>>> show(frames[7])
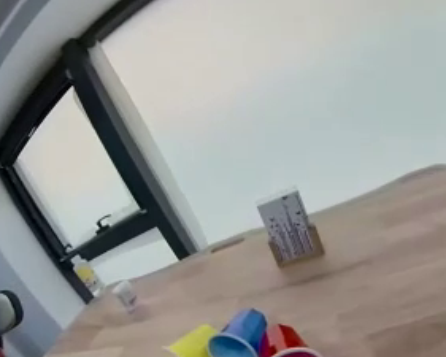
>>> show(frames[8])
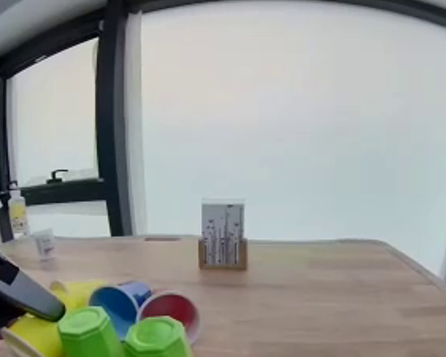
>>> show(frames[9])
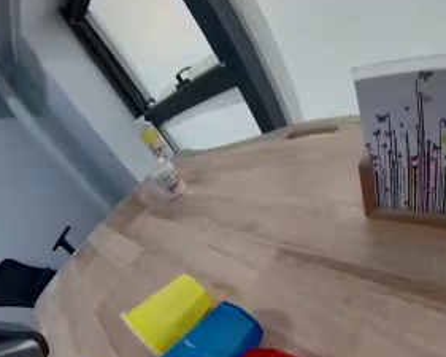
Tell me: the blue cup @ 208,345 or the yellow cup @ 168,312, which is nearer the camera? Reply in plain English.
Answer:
Of the yellow cup @ 168,312 and the blue cup @ 208,345, the one nearer the lens is the blue cup.
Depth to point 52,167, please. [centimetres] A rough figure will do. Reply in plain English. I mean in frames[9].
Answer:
From where the picture was taken, point 52,167 is about 195 centimetres away.
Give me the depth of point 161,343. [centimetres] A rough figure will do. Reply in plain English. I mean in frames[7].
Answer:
Point 161,343 sits 40 centimetres from the camera.
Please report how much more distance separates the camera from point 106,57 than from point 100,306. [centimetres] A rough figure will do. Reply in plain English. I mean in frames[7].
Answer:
With point 100,306 set to zero depth, point 106,57 sits at 29 centimetres.
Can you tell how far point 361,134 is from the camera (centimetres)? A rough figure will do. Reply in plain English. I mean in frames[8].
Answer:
As far as I can tell, point 361,134 is 95 centimetres from the camera.
